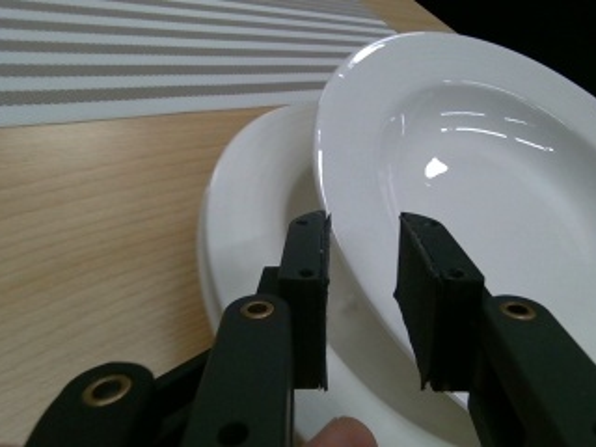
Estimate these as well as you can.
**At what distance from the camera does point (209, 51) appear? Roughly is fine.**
It's about 30 cm away.

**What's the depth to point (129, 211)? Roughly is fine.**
18 cm or so.

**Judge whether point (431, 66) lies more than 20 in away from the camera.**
nope

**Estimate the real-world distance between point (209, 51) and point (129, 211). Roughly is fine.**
Close to 17 cm.

